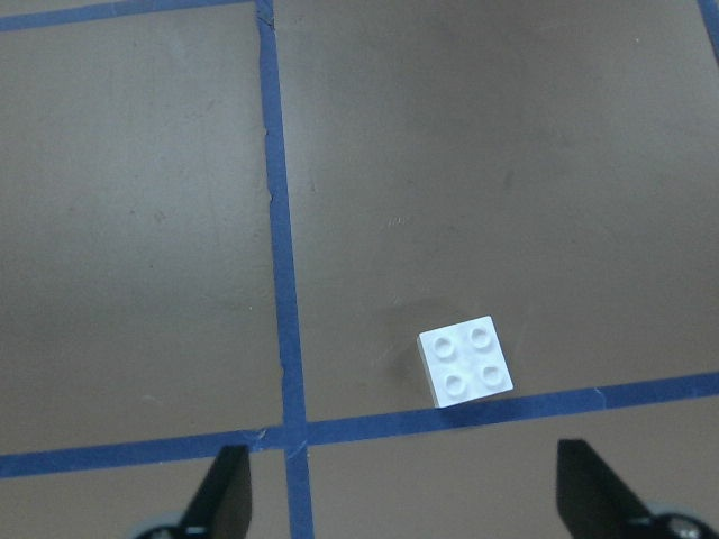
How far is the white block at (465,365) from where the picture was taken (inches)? 8.6 in
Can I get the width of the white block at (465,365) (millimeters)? 32 mm
